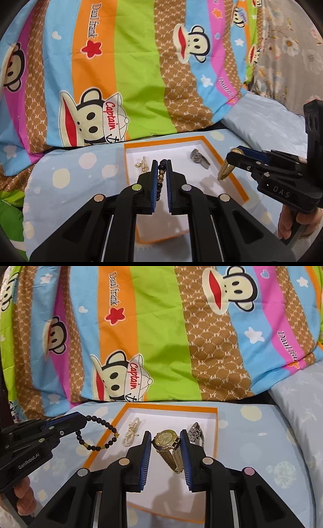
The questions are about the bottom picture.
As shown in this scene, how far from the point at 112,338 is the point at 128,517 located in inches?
17.91

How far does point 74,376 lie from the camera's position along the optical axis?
0.49 metres

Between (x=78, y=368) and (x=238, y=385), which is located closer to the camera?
(x=238, y=385)

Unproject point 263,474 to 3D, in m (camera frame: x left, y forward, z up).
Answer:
(-0.157, 0.145, -0.119)

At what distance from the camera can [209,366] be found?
34.9cm

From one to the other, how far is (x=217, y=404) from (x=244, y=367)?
0.12 metres

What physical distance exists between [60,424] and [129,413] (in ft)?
0.69

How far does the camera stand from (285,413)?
205 millimetres

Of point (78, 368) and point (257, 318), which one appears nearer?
point (257, 318)

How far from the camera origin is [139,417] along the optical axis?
31.5 centimetres

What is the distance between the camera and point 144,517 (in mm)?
140

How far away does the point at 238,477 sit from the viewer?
2.46 inches

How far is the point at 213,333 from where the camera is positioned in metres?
0.33

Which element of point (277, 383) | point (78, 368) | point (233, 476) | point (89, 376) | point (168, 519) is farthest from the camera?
point (78, 368)

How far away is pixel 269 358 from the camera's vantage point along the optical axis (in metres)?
0.28

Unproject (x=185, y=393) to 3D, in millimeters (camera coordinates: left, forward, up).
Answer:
(-65, 372, 11)

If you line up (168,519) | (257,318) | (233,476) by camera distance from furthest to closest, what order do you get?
(257,318)
(168,519)
(233,476)

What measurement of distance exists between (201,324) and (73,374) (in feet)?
1.70

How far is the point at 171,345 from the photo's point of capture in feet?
1.18

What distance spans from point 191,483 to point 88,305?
0.56 metres

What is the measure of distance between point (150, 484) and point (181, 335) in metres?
0.36

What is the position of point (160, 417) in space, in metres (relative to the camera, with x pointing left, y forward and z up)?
(0.002, 0.301, -0.045)

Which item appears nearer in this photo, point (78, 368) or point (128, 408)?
point (128, 408)
